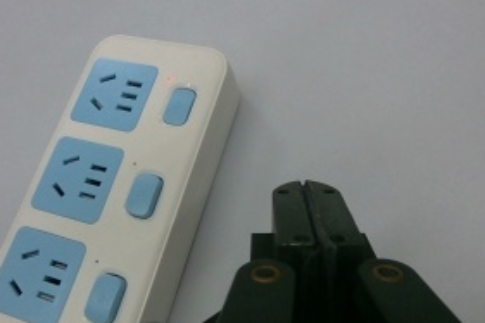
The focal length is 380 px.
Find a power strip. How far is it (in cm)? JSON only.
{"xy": [85, 275], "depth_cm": 14.6}
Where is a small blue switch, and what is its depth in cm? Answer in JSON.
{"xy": [109, 289], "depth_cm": 14.1}
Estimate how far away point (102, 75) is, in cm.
17.5
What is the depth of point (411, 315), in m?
0.061
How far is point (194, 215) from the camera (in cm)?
16.7
